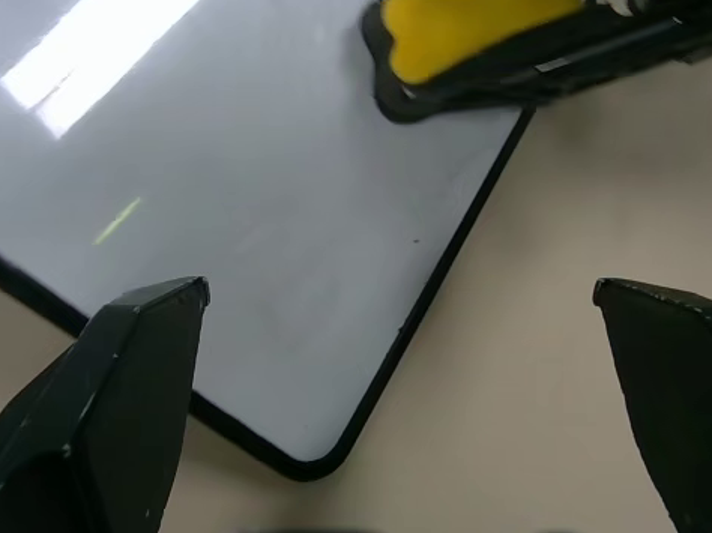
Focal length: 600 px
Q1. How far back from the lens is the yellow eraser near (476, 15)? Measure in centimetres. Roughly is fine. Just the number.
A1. 15

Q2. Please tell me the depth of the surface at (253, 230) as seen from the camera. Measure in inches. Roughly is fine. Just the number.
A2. 6

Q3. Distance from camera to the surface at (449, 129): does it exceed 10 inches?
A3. nope

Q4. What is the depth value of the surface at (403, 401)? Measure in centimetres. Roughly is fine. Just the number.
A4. 16

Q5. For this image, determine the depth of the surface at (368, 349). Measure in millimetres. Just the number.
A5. 157

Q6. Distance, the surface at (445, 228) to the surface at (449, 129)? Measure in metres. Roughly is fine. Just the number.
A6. 0.03

